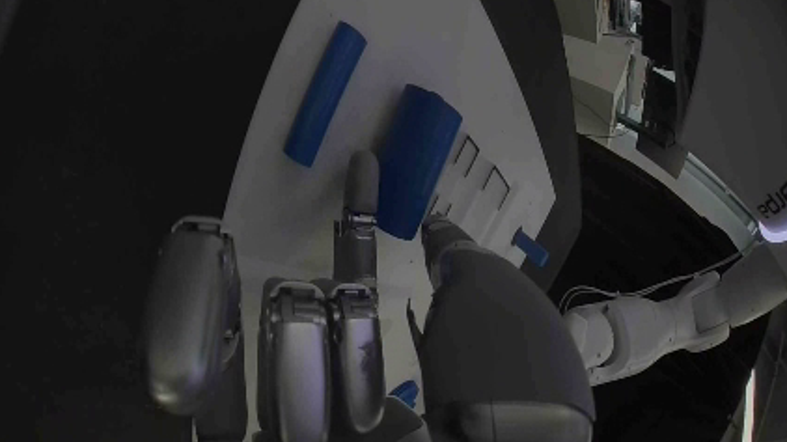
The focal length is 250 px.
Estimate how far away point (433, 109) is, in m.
0.107
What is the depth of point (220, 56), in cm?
7.7
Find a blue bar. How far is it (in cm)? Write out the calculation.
Location: (347, 45)
Opposite edges: (295, 159), (353, 28)
Size in the image = √((353 − 295)² + (159 − 28)²) = 143 px
Real size ≈ 5.0 cm
Distance = focal length × real size / size in the image = 250 × 5.0 / 143 = 8.7 cm
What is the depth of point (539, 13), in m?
0.154
